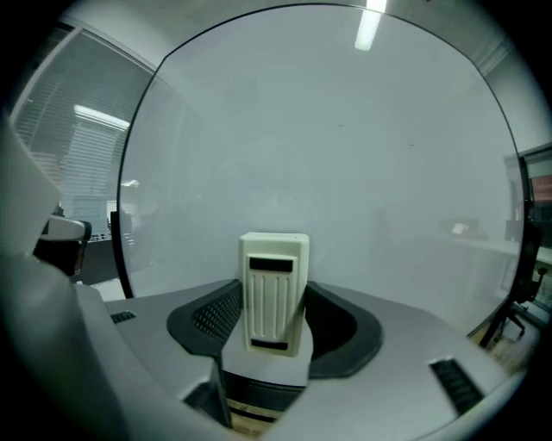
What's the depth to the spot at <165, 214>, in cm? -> 14.9 cm
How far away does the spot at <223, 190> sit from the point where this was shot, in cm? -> 13.4 cm
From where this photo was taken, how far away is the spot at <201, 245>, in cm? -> 13.7 cm
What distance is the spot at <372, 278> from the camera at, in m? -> 0.109 m
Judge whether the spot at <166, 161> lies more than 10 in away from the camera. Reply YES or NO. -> NO
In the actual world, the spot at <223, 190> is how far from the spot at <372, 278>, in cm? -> 18.2 cm
